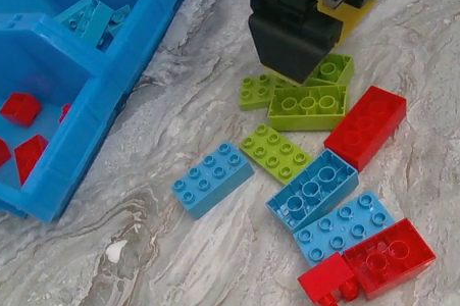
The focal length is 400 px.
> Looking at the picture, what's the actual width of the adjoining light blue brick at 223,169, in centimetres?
3.7
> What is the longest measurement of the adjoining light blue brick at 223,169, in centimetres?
6.3
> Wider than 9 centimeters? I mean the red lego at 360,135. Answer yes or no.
No.
